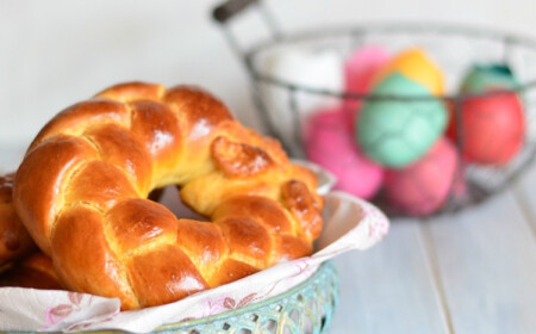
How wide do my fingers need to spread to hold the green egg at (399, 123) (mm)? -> 47 mm
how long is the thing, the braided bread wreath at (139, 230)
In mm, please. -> 134 mm
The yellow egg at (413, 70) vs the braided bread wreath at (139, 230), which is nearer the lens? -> the braided bread wreath
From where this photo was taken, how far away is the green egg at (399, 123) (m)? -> 0.622 m
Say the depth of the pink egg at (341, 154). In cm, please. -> 64.6 cm
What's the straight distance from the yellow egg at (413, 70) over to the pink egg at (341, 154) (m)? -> 0.070 m
